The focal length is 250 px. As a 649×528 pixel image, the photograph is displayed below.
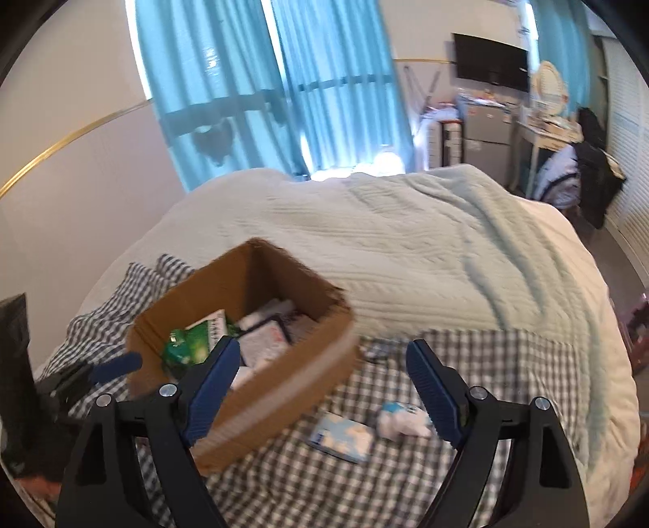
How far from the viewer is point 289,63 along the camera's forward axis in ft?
5.81

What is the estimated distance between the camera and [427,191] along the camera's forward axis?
2.126 ft

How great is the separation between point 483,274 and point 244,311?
436 mm

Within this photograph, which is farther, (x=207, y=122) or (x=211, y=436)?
(x=207, y=122)

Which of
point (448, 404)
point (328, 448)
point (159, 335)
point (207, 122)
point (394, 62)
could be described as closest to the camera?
point (448, 404)

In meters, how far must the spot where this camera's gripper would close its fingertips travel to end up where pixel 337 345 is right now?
0.13

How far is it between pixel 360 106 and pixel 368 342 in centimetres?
239.9

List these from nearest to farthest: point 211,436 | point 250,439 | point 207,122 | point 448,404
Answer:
1. point 448,404
2. point 211,436
3. point 250,439
4. point 207,122

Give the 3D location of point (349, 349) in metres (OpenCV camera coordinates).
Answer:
(0.029, 0.088, 0.277)

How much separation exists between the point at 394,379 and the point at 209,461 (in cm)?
27.4

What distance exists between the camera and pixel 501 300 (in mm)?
330

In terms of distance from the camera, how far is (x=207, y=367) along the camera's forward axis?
0.08m

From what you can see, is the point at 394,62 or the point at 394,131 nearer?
the point at 394,62

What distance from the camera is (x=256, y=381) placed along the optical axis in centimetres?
19.7

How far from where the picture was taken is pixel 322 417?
29.8 centimetres

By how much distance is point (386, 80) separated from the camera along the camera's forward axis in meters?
1.74

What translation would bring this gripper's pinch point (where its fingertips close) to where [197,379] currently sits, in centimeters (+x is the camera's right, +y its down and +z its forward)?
(-4.6, 0.1, -5.5)

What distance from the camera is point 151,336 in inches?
12.79

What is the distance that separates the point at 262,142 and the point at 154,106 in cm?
91.4

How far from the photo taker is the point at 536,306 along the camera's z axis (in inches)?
12.52

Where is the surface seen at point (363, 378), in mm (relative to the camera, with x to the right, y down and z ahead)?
(57, 156, 343)

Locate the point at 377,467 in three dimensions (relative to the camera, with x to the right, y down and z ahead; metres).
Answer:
(0.065, 0.241, 0.236)

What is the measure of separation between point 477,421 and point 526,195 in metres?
2.50

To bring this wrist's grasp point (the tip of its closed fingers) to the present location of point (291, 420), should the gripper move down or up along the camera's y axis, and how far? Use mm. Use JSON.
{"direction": "down", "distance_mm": 136}

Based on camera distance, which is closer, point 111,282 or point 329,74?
point 111,282

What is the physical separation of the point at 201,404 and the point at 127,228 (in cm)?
93.8

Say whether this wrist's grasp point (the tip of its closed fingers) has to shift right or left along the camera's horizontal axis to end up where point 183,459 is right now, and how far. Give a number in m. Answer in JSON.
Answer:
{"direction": "left", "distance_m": 0.036}
